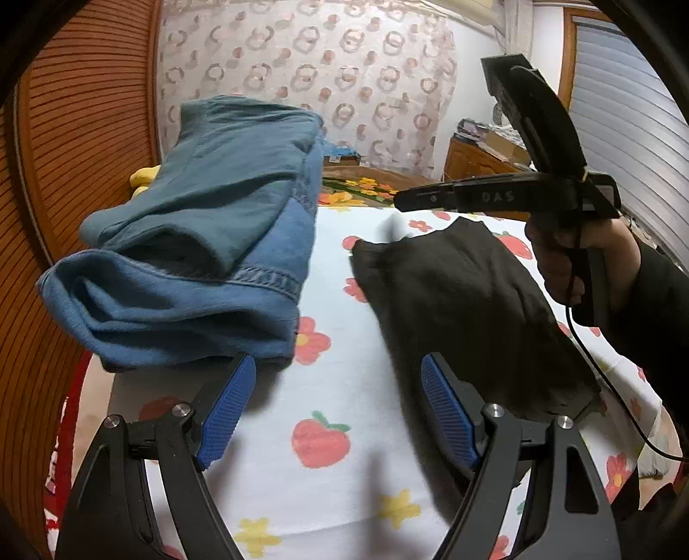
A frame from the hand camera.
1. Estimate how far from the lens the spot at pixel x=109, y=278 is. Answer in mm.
Approximately 96mm.
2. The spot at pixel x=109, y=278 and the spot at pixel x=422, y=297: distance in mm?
Approximately 220mm.
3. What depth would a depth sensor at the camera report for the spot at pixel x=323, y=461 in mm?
Approximately 128mm.
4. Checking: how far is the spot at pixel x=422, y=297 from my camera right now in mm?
Approximately 216mm.
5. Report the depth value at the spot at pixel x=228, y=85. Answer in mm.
Approximately 1345mm.
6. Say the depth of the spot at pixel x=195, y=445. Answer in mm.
Approximately 60mm.
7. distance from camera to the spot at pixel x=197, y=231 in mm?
Approximately 108mm.
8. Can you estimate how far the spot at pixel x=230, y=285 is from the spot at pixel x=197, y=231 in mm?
Approximately 31mm.
